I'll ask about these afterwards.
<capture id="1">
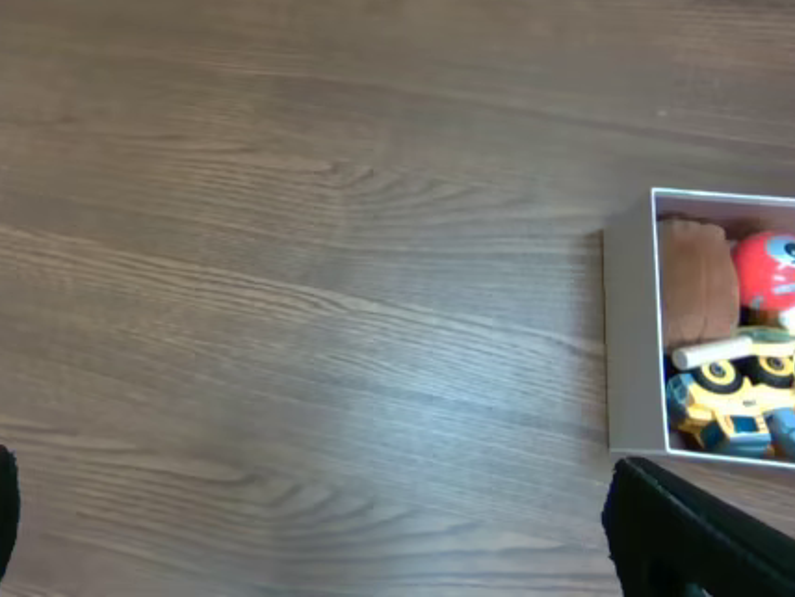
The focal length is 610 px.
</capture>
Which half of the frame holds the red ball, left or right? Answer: Right
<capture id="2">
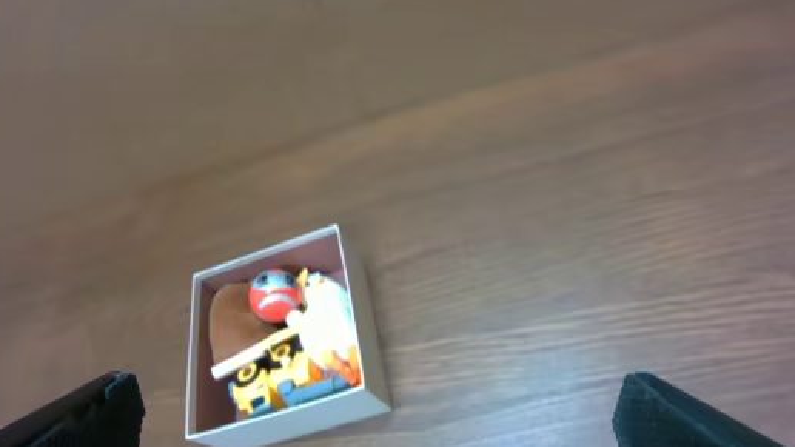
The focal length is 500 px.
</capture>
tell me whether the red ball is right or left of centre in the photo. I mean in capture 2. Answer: Left
